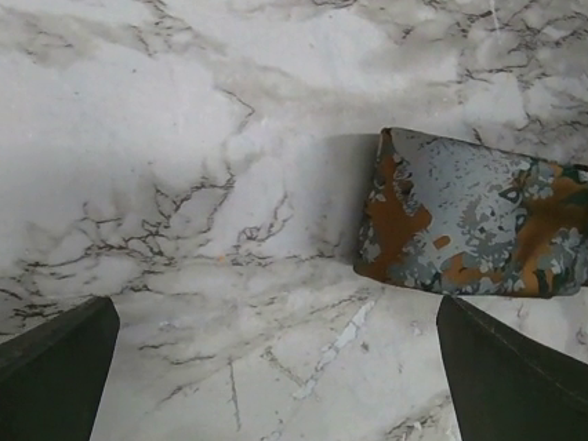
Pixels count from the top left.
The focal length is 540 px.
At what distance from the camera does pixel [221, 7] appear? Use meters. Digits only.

0.199

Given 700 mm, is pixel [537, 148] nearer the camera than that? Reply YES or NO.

YES.

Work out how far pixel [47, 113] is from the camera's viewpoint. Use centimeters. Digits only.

17.5

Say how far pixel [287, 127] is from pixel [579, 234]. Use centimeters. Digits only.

13.4

